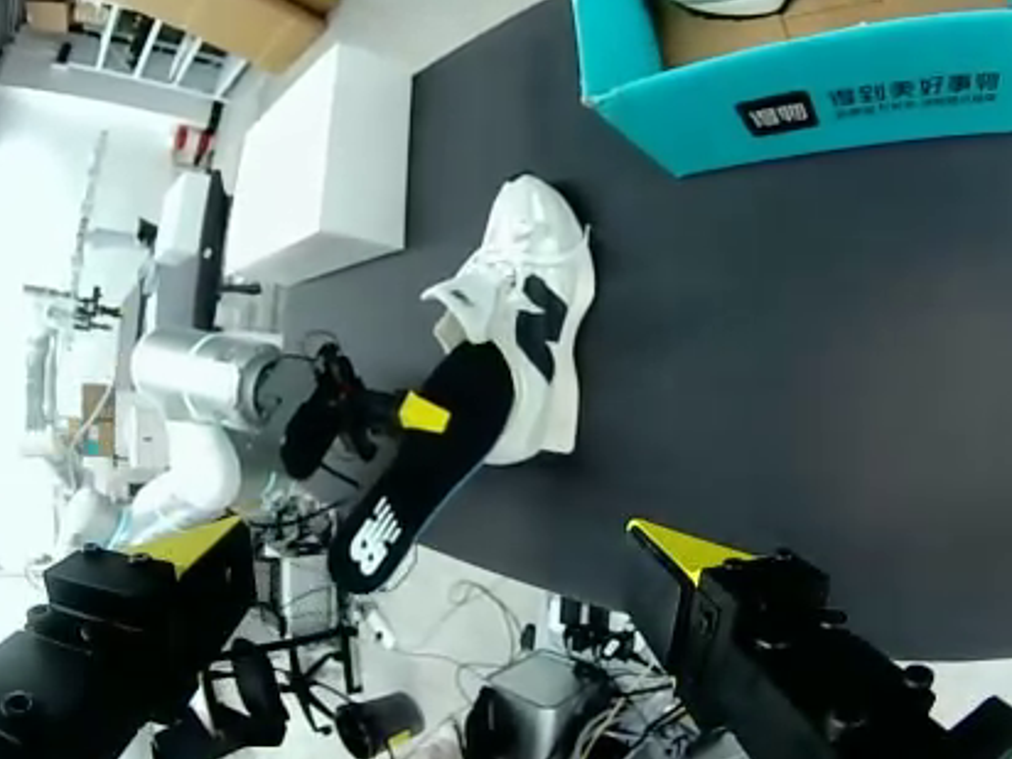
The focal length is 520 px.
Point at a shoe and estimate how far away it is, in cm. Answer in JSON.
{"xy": [521, 293], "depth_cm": 46.8}
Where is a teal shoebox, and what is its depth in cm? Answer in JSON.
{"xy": [843, 74], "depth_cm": 21.7}
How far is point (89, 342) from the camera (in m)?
3.57
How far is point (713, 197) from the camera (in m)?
0.40
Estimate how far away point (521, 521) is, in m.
0.54
